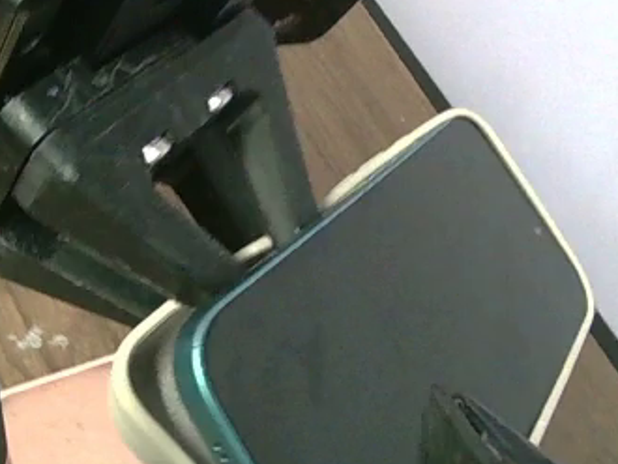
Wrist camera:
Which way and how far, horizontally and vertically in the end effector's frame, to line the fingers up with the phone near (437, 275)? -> 5.0 centimeters to the right / 2.3 centimeters down
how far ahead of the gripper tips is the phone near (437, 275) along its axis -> About 7.5 centimeters
